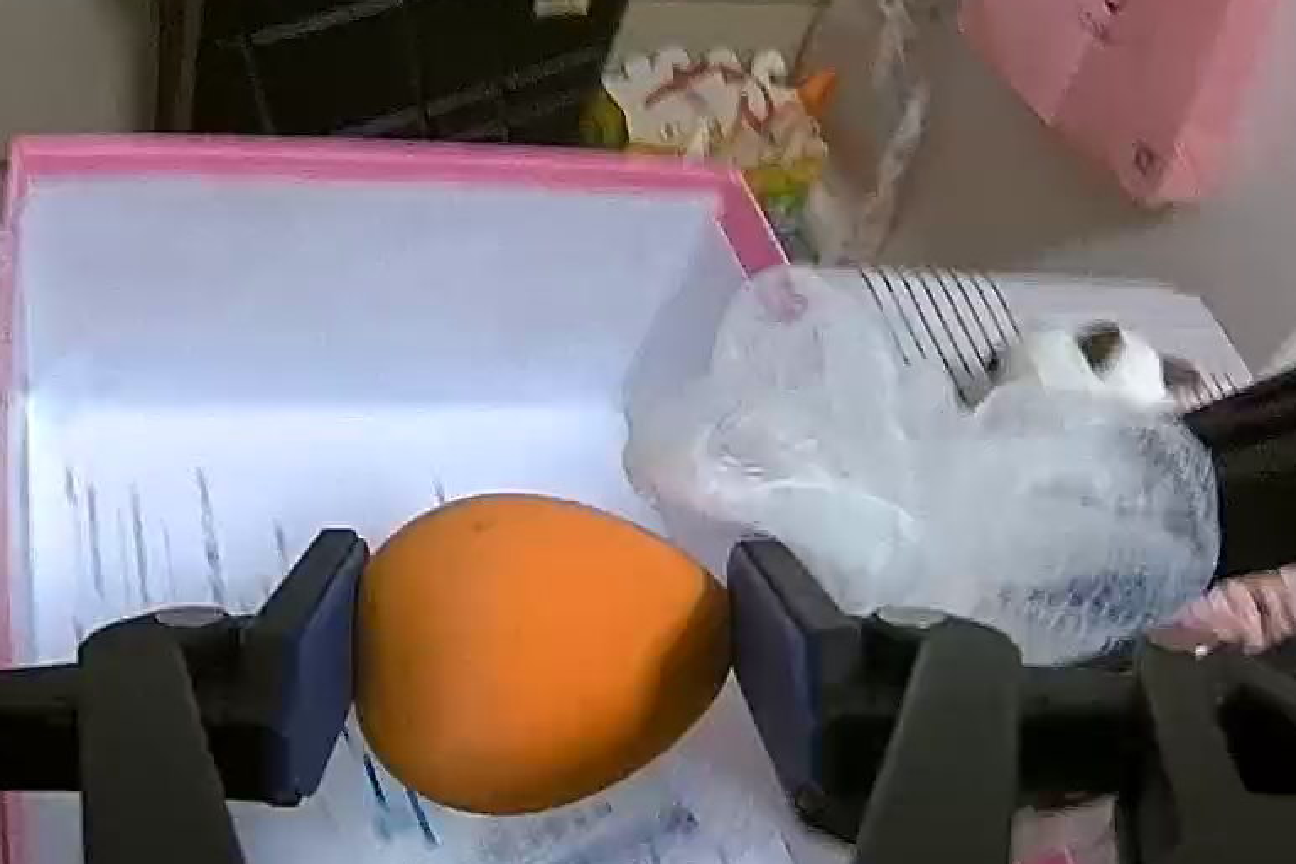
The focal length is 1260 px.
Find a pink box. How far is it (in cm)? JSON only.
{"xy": [358, 159], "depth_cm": 31.5}
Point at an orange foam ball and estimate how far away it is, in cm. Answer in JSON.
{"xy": [539, 653], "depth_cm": 12.5}
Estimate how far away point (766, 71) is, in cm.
134.3
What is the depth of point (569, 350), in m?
0.39
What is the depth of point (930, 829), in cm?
6.8
